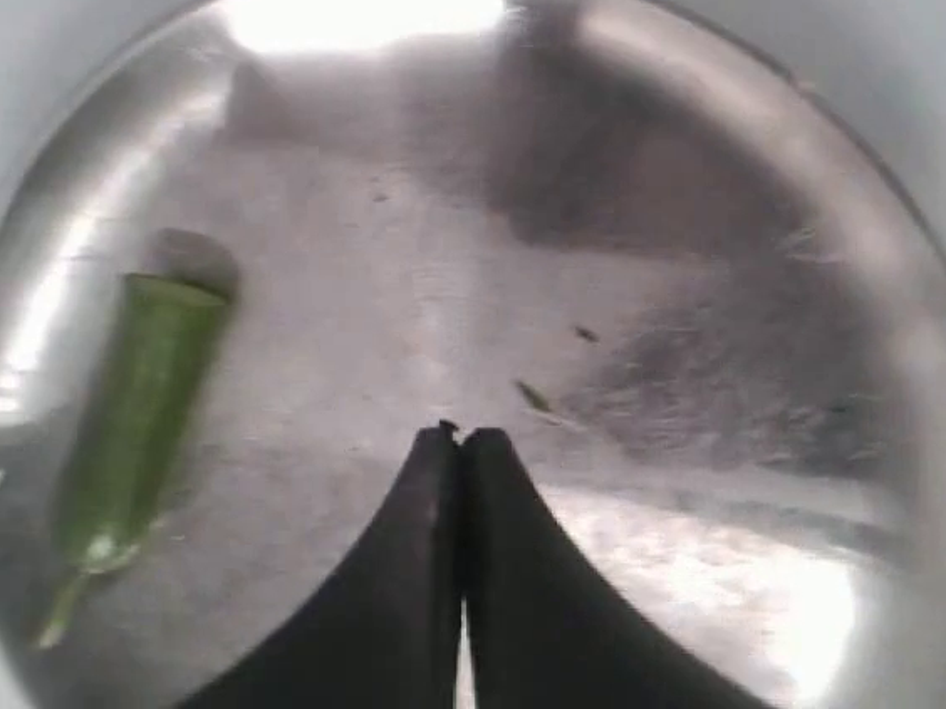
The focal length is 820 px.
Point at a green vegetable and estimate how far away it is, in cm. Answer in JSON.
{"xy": [171, 322], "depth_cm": 22.5}
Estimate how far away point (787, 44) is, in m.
0.202
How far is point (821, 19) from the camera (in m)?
0.201
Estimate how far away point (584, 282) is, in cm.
21.5
